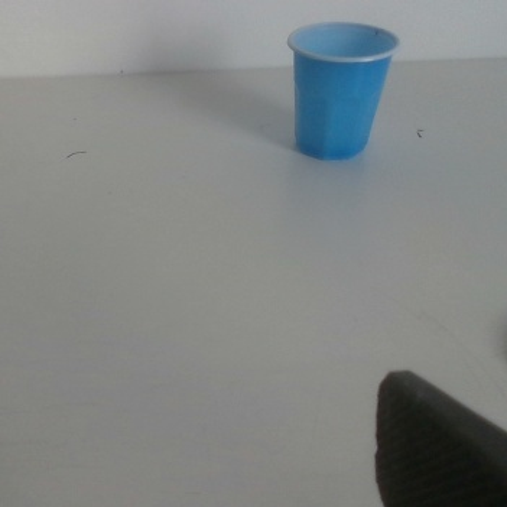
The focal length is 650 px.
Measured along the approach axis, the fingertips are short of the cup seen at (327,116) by 35.0 centimetres.
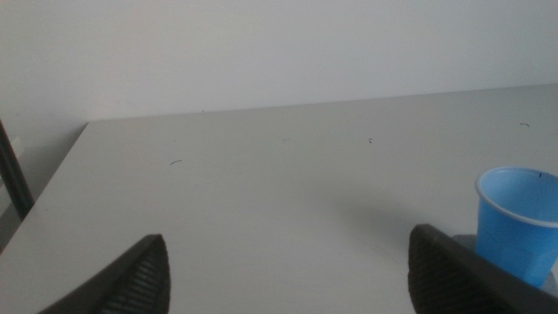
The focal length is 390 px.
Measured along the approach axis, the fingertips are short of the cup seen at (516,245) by 12.7 centimetres.
